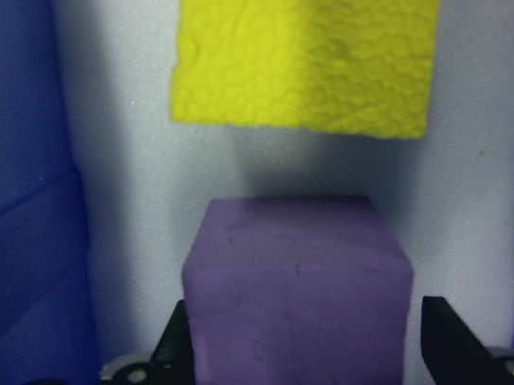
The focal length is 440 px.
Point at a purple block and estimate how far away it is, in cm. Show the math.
Location: (298, 283)
Edge pixels: (185, 291), (410, 291)
Apparent size = 410 - 185 = 225 px
Physical size ≈ 6.3 cm
Distance from the camera = focal length · physical size / apparent size = 440 · 6.3 / 225 = 12.3 cm
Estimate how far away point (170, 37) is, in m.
0.158
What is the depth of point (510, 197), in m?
0.172
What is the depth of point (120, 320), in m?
0.186
